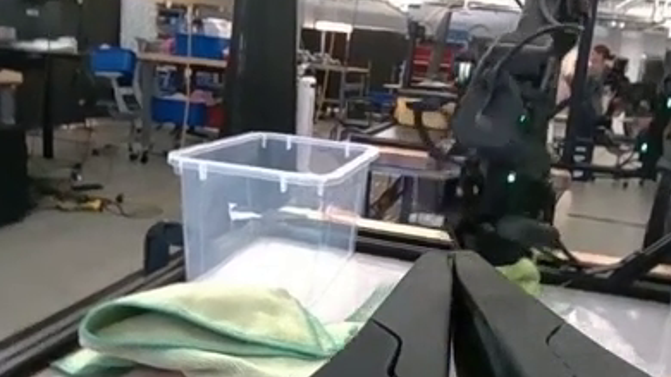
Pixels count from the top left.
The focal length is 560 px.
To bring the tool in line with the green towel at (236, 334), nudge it left.
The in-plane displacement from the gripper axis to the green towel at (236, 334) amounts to 13.9 cm left and 20.0 cm down.
